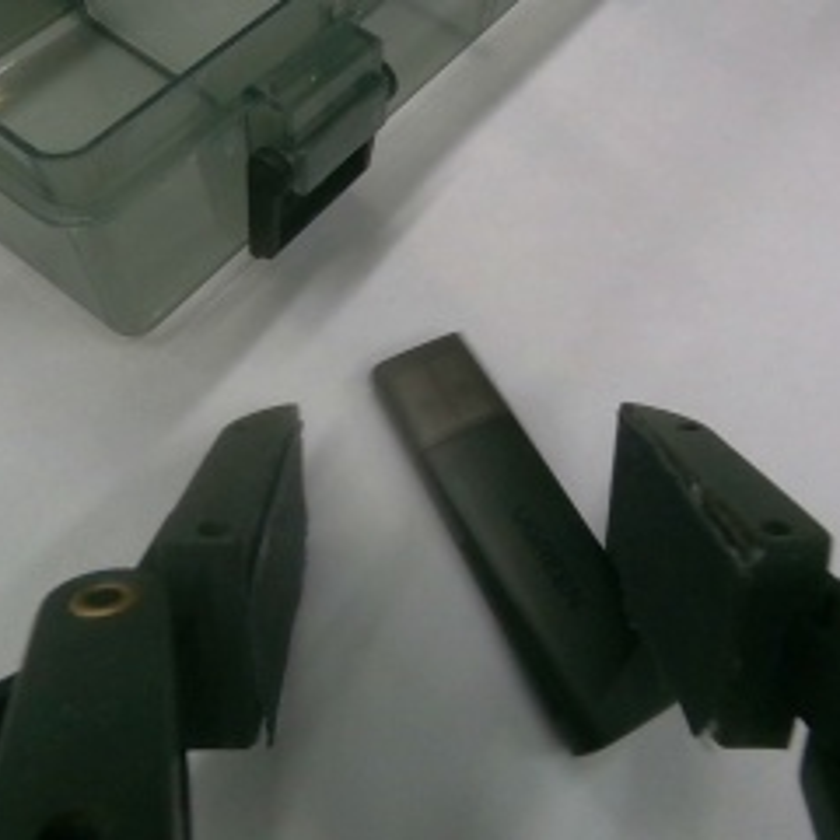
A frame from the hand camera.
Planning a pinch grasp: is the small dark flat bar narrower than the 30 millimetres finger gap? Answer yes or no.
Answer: Yes.
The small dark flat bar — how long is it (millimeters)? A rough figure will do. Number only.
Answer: 60
